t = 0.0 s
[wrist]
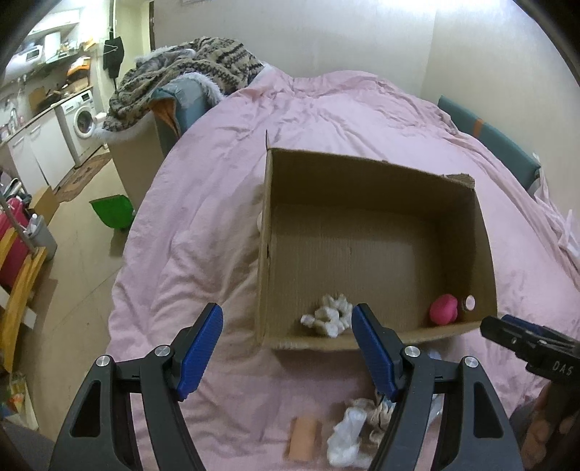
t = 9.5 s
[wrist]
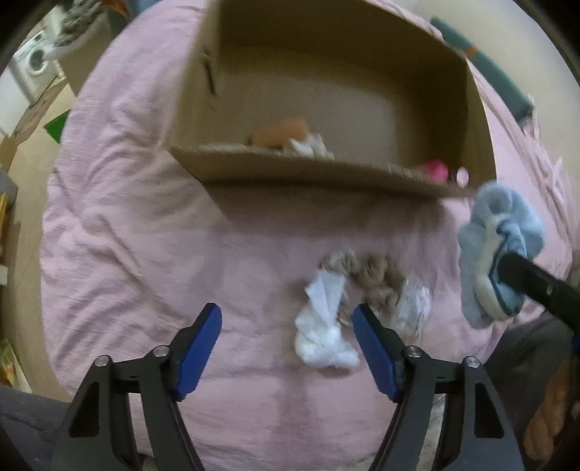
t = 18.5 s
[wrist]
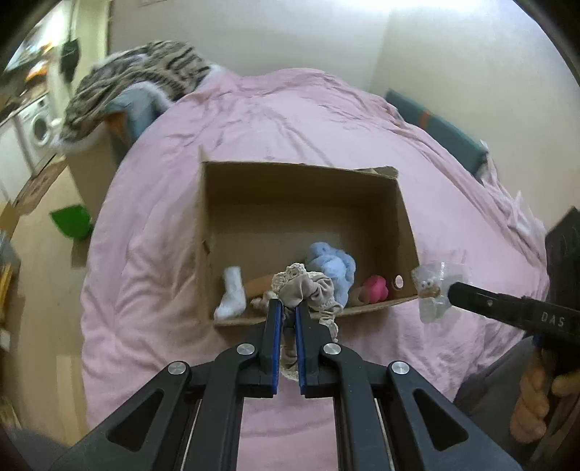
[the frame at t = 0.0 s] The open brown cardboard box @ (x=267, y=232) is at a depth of one hundred ninety-nine millimetres.
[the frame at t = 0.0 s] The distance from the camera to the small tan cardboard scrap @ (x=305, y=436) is one hundred fifty-nine millimetres.
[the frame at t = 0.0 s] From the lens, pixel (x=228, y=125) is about four hundred ninety-seven millimetres away.
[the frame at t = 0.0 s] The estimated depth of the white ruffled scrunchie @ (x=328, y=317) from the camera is two hundred thirty-two millimetres.
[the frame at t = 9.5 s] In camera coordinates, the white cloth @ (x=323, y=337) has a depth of one hundred thirty-five millimetres.
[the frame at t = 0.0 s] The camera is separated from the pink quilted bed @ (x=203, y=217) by three hundred thirty-eight millimetres.
